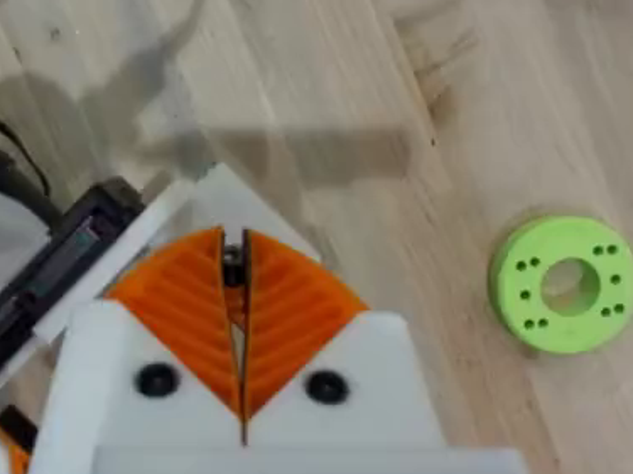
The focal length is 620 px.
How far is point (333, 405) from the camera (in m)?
0.123
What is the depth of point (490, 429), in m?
0.416
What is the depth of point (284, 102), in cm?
39.3
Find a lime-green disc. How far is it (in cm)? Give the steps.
Position in the image: (564, 314)
Edge pixels: (564, 216), (564, 353)
Span in the image = 353 − 216 = 137 px
Real span ≈ 8.7 cm
Depth = focal length × real span / span in the image = 620 × 8.7 / 137 = 39.4 cm
